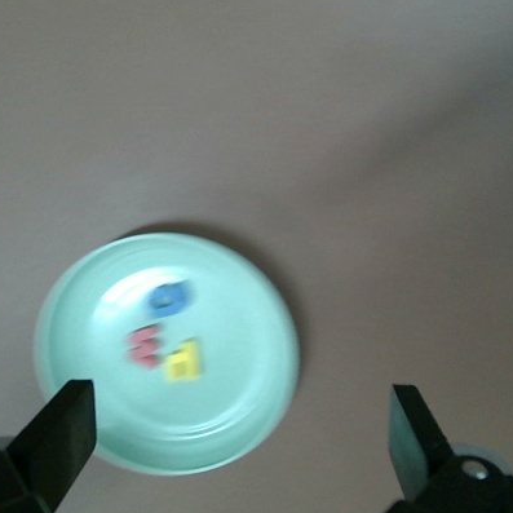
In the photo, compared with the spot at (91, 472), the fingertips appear higher.
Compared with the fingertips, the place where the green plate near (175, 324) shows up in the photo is higher.
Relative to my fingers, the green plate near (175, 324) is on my left.
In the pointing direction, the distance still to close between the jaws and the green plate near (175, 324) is 24 cm.
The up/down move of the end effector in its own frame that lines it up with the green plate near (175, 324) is 4 cm down.
